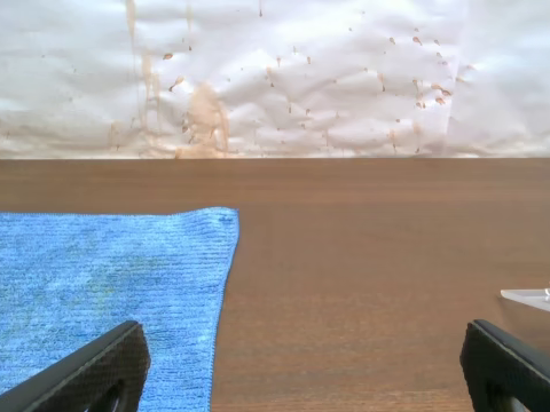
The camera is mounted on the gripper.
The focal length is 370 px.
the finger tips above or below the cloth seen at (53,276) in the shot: below
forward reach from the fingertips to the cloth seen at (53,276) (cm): 19.9
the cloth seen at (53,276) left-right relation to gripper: left
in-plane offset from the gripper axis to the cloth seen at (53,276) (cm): 24.5 to the left; 14.2 down
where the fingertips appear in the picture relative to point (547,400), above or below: above
